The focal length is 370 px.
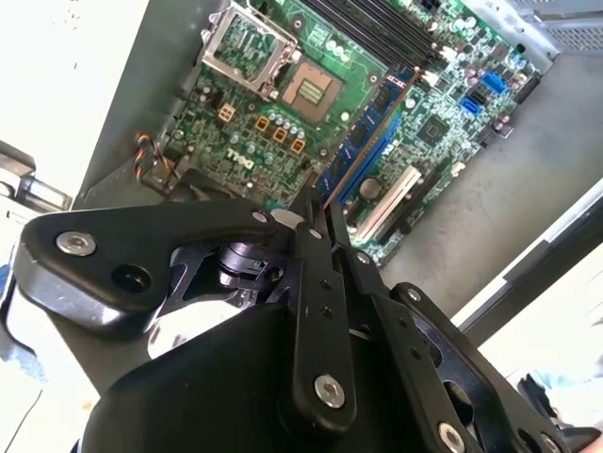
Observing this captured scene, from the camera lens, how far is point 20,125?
7.40 inches

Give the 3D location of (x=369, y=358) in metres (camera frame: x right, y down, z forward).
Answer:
(0.016, 0.030, 0.084)

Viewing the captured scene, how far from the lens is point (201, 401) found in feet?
0.194

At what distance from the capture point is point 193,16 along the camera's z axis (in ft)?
0.785

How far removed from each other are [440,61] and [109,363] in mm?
307

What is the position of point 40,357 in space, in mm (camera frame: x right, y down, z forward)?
(-49, 25, 70)

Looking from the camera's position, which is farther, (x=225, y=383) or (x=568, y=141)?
(x=568, y=141)

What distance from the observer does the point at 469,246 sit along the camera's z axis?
0.297 meters

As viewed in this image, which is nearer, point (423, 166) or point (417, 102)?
point (417, 102)

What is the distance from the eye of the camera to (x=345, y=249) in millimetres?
130

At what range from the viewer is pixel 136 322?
68mm

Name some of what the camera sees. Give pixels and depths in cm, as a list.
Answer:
- ram (363, 145): 14.8 cm

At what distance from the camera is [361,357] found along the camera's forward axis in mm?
84

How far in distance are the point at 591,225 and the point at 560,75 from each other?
0.163 m

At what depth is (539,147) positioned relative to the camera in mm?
280

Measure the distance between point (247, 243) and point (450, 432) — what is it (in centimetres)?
6.8

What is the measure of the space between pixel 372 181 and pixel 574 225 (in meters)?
0.173

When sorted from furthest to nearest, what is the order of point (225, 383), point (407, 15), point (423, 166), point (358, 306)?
point (423, 166), point (407, 15), point (358, 306), point (225, 383)
